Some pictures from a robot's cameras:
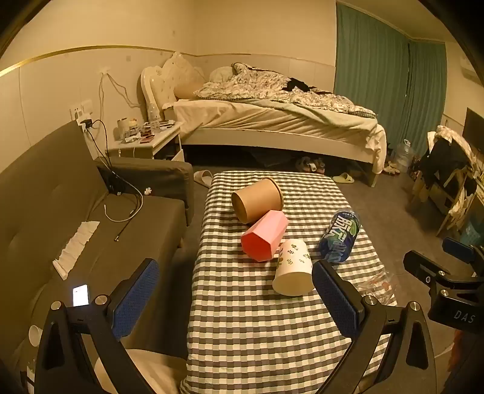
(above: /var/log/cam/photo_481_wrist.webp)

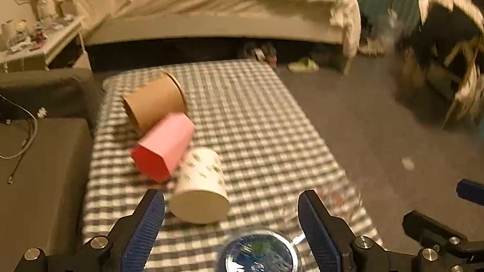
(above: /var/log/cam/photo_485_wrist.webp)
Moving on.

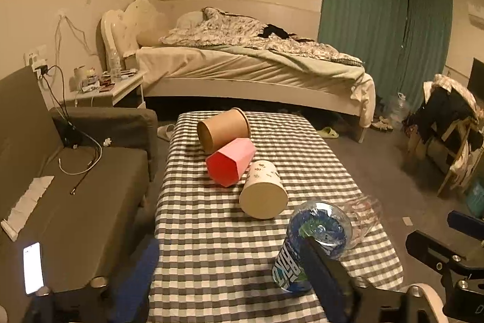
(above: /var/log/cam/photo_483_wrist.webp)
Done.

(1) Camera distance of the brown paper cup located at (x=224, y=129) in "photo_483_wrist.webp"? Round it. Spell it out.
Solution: forty-one centimetres
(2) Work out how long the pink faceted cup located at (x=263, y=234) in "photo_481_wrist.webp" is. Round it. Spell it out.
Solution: ten centimetres
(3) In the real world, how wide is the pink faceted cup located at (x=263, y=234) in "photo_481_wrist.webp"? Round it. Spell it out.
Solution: six centimetres
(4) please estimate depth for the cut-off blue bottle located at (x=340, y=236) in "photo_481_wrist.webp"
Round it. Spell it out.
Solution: twenty-nine centimetres
